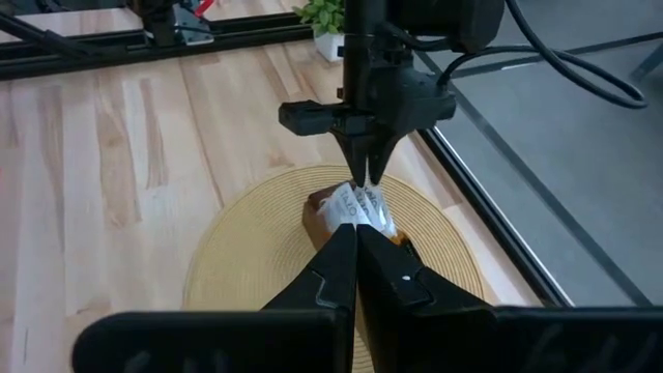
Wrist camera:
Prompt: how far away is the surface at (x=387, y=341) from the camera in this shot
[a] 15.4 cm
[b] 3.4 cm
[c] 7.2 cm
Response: [c] 7.2 cm

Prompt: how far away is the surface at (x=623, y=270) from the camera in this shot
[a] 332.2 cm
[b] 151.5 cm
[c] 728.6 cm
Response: [b] 151.5 cm

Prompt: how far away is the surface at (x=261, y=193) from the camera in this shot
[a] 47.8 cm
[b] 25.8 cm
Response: [a] 47.8 cm

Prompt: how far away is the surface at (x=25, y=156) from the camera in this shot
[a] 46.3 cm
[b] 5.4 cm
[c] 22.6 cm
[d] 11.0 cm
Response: [a] 46.3 cm

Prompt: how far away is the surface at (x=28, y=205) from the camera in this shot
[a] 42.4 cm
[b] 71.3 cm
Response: [a] 42.4 cm

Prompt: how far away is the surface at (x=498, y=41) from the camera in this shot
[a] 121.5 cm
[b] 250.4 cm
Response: [b] 250.4 cm

